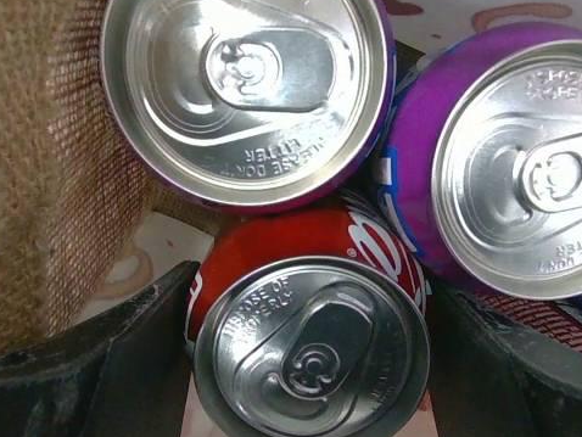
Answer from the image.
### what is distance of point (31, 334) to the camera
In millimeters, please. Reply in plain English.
Roughly 97 mm from the viewpoint.

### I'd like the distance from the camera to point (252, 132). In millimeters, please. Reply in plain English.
It's roughly 92 mm from the lens.

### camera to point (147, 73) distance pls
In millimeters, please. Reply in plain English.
I'd say 89 mm.

